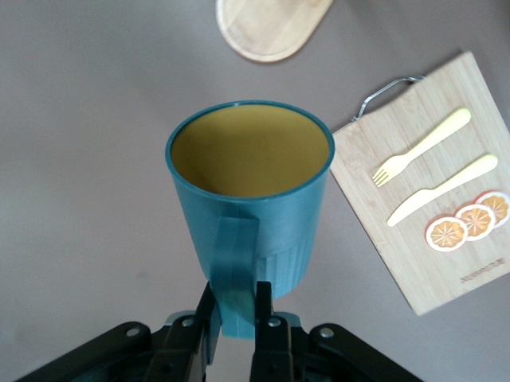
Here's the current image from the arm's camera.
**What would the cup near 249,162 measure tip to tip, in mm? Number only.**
110

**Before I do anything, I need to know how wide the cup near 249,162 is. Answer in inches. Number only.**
2.6

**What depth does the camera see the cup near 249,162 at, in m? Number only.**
0.190

